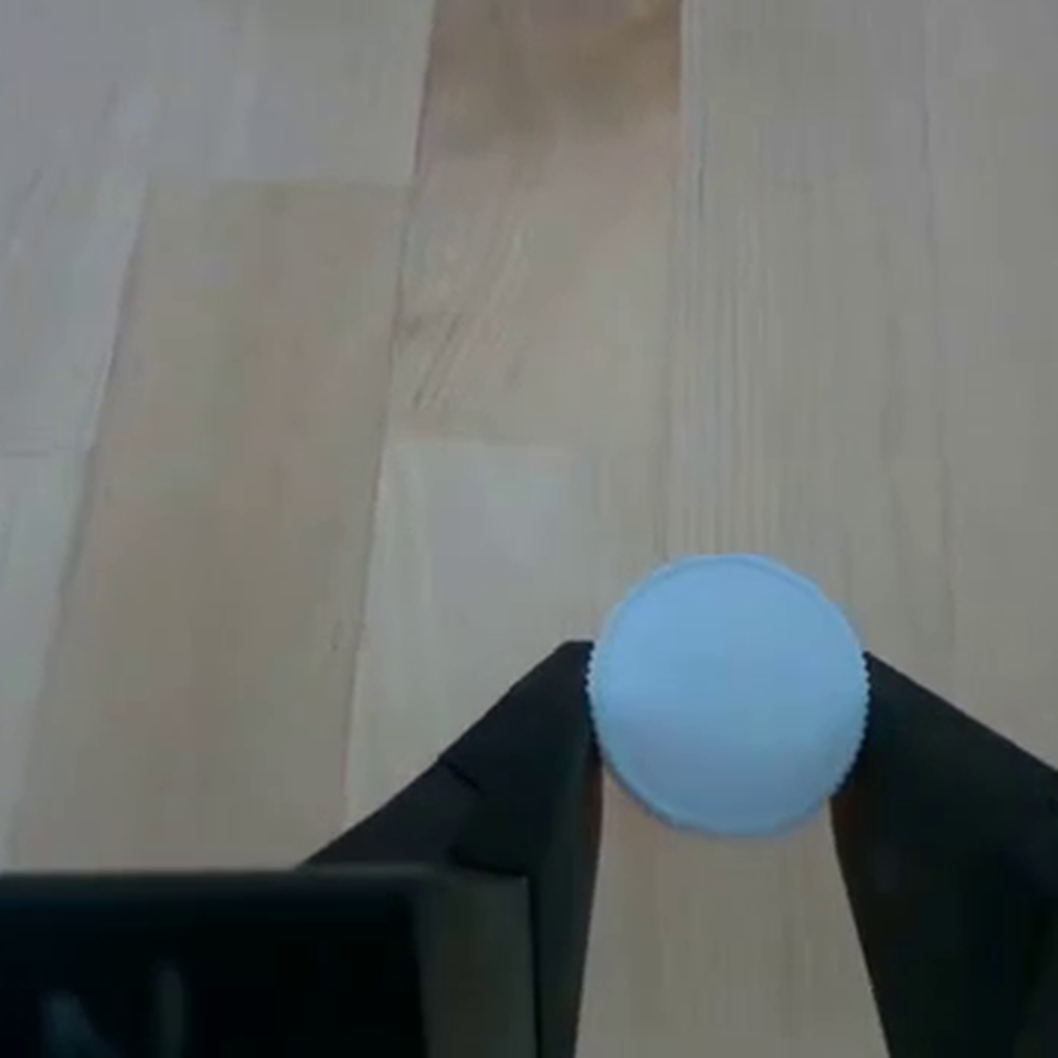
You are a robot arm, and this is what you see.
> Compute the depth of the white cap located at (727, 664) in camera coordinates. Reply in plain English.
The white cap located at (727, 664) appears at a camera distance of 3.5 in.
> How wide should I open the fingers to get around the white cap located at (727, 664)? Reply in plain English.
The estimated width of the white cap located at (727, 664) is 1.0 in.
